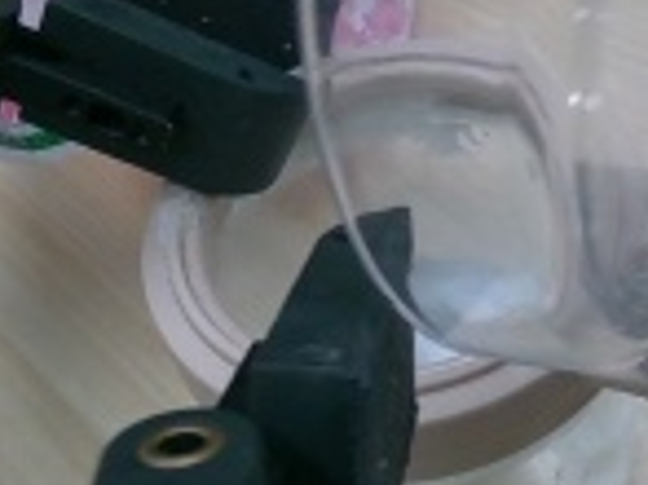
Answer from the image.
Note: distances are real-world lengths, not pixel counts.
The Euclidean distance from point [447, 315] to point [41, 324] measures 8.3 inches.
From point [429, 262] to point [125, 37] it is 3.0 inches.
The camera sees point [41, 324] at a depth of 10.9 inches.
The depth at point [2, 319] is 11.0 inches.
